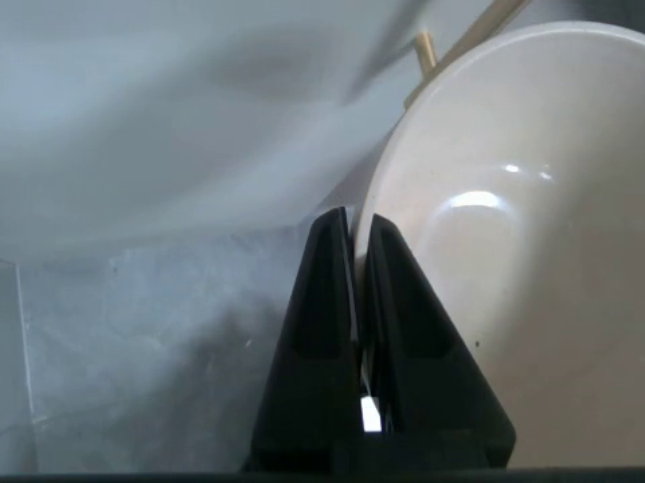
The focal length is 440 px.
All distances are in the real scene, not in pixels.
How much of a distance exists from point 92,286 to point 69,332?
3.03 inches

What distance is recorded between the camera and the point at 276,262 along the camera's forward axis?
30.09 inches

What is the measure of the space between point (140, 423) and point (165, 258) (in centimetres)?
26.5

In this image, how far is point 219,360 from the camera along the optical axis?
2.364ft

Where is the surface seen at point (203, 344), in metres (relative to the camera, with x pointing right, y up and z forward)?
(-0.195, -0.169, 0.718)

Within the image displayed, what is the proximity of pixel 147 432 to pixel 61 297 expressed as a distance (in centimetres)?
25.1

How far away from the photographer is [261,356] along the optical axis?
742 mm

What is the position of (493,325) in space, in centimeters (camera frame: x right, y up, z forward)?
(6.6, -3.3, 17.0)

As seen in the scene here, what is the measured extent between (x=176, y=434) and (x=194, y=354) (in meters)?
0.13

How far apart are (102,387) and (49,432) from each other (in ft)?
0.33

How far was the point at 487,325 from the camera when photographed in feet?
0.56

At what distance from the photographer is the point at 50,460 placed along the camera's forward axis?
26.04 inches

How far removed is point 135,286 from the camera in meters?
0.69

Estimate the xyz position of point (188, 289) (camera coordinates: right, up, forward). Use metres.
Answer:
(-0.218, -0.078, 0.715)

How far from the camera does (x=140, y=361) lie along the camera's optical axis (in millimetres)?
693

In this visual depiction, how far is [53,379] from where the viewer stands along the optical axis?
0.66m

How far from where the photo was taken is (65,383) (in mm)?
665
